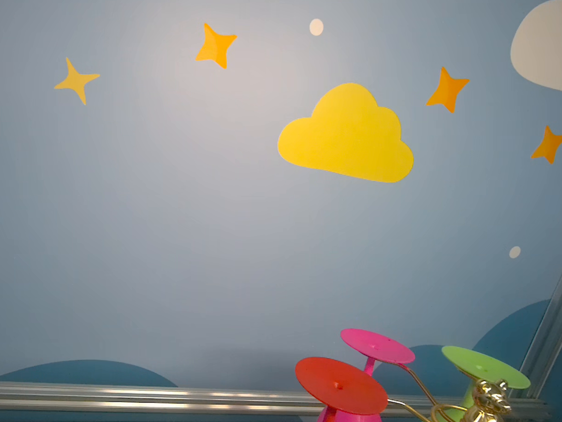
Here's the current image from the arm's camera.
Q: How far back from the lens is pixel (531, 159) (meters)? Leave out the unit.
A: 0.721
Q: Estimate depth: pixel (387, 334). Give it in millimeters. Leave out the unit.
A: 679
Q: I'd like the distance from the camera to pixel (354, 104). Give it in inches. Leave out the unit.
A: 22.6
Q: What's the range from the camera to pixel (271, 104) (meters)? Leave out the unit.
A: 0.523
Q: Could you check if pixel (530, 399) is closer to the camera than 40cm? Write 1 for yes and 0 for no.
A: 0
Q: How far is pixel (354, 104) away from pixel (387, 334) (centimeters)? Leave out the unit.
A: 42.5
